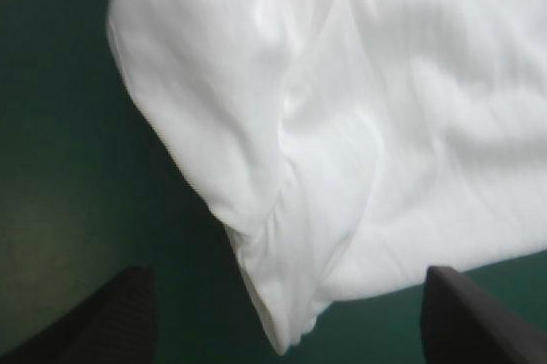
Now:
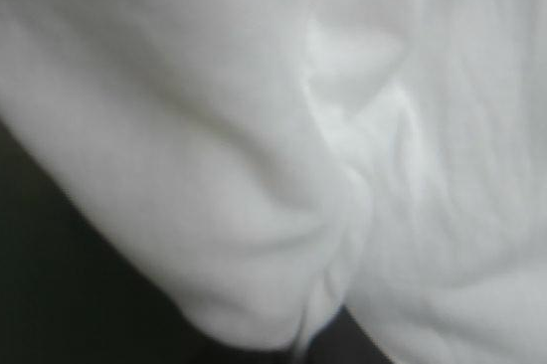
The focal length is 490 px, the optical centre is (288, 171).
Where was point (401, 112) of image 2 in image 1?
[342, 132]
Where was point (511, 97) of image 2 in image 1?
[393, 121]
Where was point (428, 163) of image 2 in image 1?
[359, 156]
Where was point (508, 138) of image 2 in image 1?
[396, 141]
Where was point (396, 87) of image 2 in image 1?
[337, 120]
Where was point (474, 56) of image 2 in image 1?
[372, 103]
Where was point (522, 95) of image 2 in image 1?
[398, 120]
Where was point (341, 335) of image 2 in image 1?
on the gripper
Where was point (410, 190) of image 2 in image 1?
[352, 170]
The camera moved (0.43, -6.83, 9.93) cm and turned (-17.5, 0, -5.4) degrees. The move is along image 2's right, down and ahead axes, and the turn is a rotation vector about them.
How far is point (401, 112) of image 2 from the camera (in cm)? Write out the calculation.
Same point in image 1: (342, 132)
Lens distortion: small
Without the rotation = (342, 132) rotated by (17.5, 0, 5.4) degrees = (357, -21)
Disparity in y = -21 - 112 = -133 px
Pixels from centre = -21 - 171 = -192 px
Depth = (focal length × move down - pixels from centre × move ahead) / disparity = (490 × (-6.83) - (-192) × 9.93) / (-133) = (-3346.7 - (-1906.56)) / (-133) = -1440.14 / (-133) = 10.8 cm
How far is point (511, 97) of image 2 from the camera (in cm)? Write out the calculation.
Same point in image 1: (393, 121)
Lens distortion: small
Without the rotation = (393, 121) rotated by (17.5, 0, 5.4) degrees = (413, -29)
Disparity in y = -29 - 97 = -126 px
Pixels from centre = -29 - 171 = -200 px
Depth = (focal length × move down - pixels from centre × move ahead) / disparity = (490 × (-6.83) - (-200) × 9.93) / (-126) = (-3346.7 - (-1986)) / (-126) = -1360.7 / (-126) = 10.8 cm
